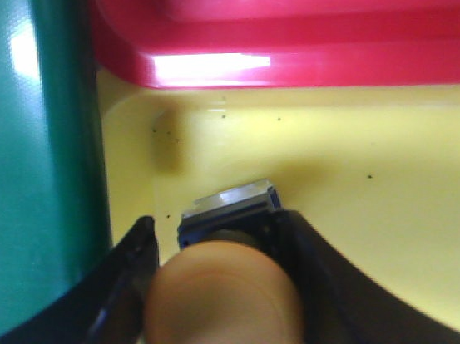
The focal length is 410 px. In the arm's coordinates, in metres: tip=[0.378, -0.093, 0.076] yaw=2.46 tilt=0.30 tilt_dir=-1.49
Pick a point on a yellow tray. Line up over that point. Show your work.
Yellow tray: pixel (379, 164)
Going straight down, the gripper lands at: (223, 246)
Offset right in the picture ≈ 0.052 m
Offset up in the picture ≈ 0.012 m
Picture right, in the arm's axes = (cos(yaw), sin(yaw)) = (cos(2.46), sin(2.46)) = (-0.777, 0.630)
Picture up, in the arm's axes = (-sin(yaw), cos(yaw)) = (-0.630, -0.777)
Move = offset right × picture right + offset up × picture up = 0.052 × (-0.777, 0.630) + 0.012 × (-0.630, -0.777) = (-0.048, 0.023) m
Target = tip + move = (0.378, -0.093) + (-0.048, 0.023) = (0.330, -0.070) m
Distance to move = √((-0.048)² + 0.023²) = 0.053 m
Lined up to begin with (within 0.02 m)? 0.053 ≥ 0.02, so no
